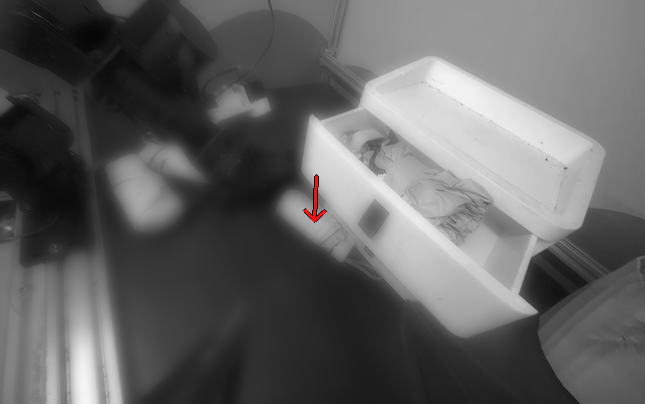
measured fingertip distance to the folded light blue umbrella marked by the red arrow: 31.8 cm
